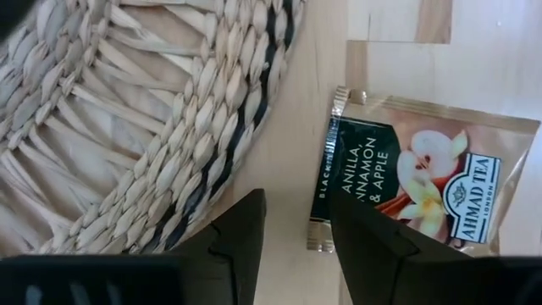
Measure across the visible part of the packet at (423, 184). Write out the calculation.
Actual size ≈ 7.5 cm
Opposite edges: (320, 167), (511, 200)
Apparent size = √((511 − 320)² + (200 − 167)²) = 194 px
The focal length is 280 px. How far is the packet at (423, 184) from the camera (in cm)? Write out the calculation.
Depth = focal length × actual size / apparent size = 280 × 7.5 / 194 = 10.8 cm
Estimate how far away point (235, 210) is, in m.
0.085
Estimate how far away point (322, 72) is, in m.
0.096
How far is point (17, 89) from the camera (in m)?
0.085
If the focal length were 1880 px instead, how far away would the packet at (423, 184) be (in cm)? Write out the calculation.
Depth = focal length × actual size / apparent size = 1880 × 7.5 / 194 = 72.7 cm
